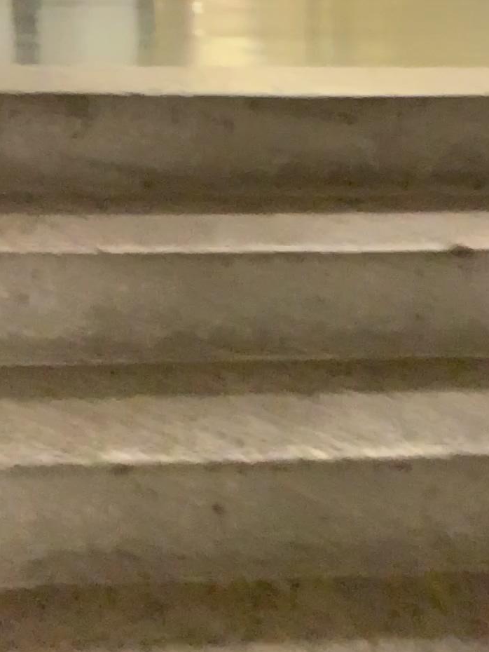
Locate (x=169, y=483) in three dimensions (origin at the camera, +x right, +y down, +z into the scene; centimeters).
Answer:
(-8, 18, 124)

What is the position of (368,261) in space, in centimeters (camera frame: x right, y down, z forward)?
(17, -8, 148)

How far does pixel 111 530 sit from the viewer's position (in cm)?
125

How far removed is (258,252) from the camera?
147cm

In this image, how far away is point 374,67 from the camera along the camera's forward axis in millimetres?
1966

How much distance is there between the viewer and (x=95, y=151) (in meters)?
1.70

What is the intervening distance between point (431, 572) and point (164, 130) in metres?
0.81

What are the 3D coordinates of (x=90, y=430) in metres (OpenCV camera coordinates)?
(-0.18, 0.12, 1.29)

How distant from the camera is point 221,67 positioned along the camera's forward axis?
1.93m

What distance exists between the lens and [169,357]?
1497 millimetres

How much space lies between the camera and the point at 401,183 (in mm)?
1699

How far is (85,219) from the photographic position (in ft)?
5.07

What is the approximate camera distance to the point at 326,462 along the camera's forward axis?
1.25m
